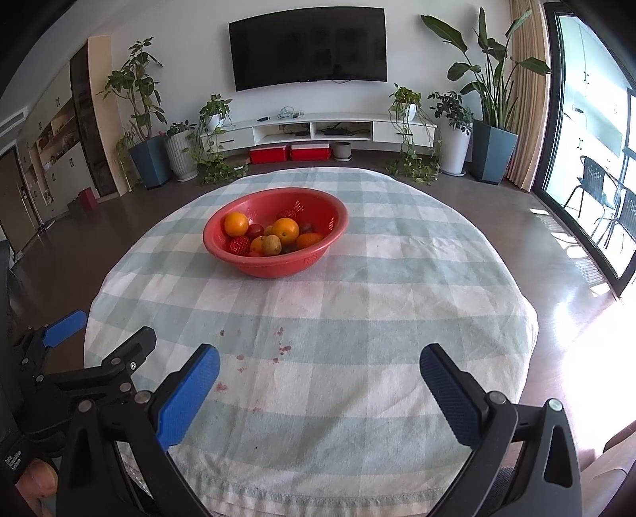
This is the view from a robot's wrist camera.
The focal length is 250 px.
Q1. What depth does the camera see the white low shelf at pixel (318, 129) at?
A1. 6.2 feet

Q2. Judging from the image, how far is the white low shelf at pixel (318, 129) from the surface at (410, 166)?
A2. 2.9 feet

Q3. Need the closer of the strawberry at pixel (239, 245) and the surface at (517, 191) to the camera.
A3. the strawberry at pixel (239, 245)

Q4. Range to the surface at (214, 209)?
A4. 1.5 feet

Q5. When you look at this picture and think about how far things are from the camera, which would you say is nearer, the surface at (263, 137) or the surface at (478, 301)?
A5. the surface at (478, 301)

Q6. distance the surface at (236, 132) and the strawberry at pixel (239, 245)
A6. 6.3 feet

Q7. Compared with the surface at (410, 166), is the surface at (365, 161) farther from the camera? (Y/N)
A7. Y

Q8. I want to know how far the surface at (236, 132) is from the camera.
A8. 5.7 feet

